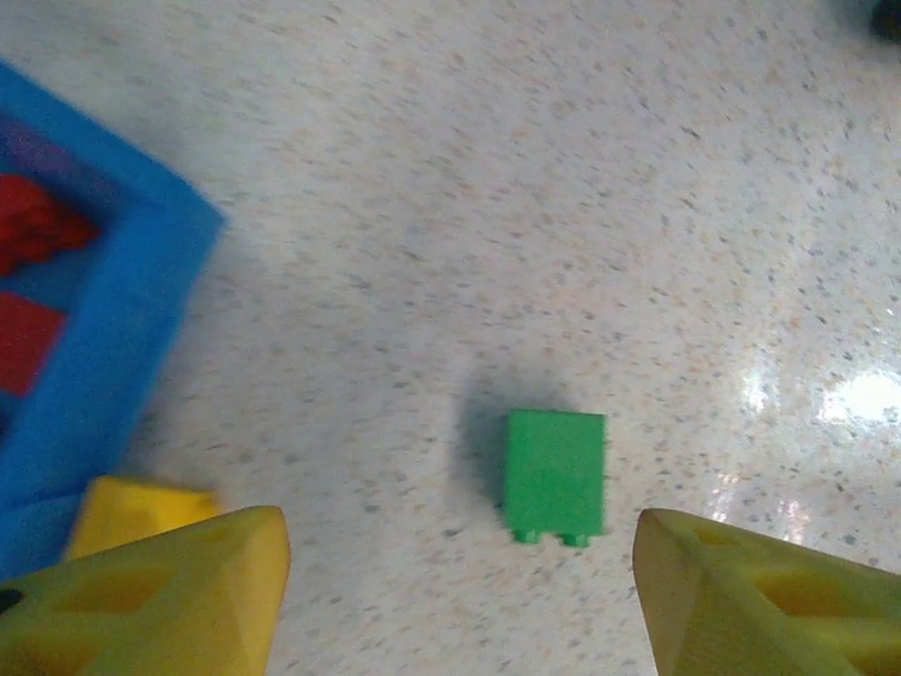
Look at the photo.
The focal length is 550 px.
Side to side, the width of the lone green lego at (556, 475) is about 3.2cm.
The camera's distance to the lone green lego at (556, 475) comes out to 17.7cm.
